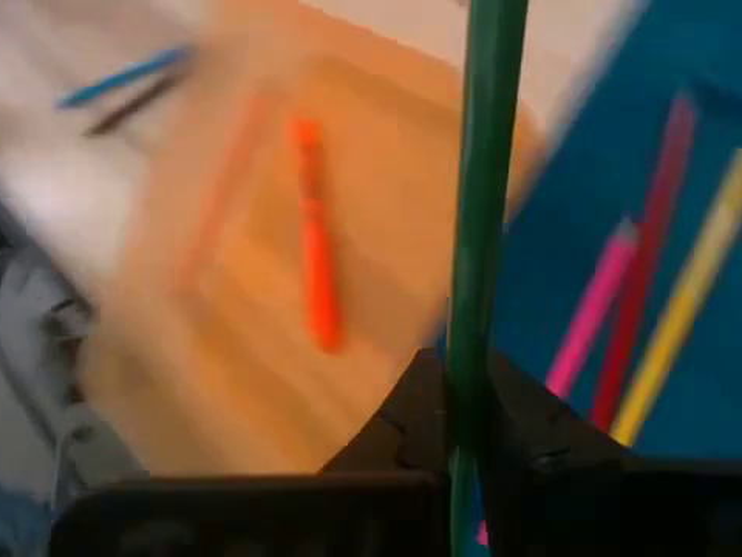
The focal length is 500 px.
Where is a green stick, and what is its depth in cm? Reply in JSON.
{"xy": [495, 47], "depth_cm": 6.5}
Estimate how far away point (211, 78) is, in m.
0.343
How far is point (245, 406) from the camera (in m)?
0.333
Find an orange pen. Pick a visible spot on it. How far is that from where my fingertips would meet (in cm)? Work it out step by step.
Where the fingertips would meet: at (447, 367), depth ≈ 10.9 cm
Orange pen: at (320, 277), depth ≈ 29.4 cm
Ahead = object depth − fingertip depth = 29.4 − 10.9 = 18.5 cm
Right of the fingertips ≈ -5.6 cm
Down from the fingertips ≈ -2.1 cm
Straight-line distance = √(ahead² + right² + down²) = √(18.5² + (-5.6)² + (-2.1)²) = 19.4 cm
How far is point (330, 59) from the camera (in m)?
0.296
